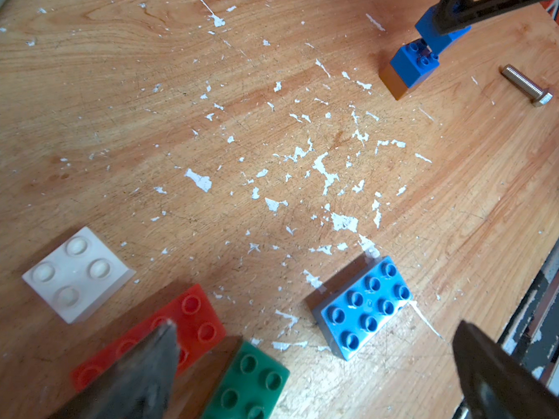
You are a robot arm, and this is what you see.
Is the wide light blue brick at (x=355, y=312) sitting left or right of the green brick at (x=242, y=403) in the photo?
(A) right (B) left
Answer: (A) right
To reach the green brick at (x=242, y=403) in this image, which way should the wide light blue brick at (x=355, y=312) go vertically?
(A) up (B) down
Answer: (B) down
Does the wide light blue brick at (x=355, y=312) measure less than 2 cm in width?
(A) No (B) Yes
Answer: (A) No
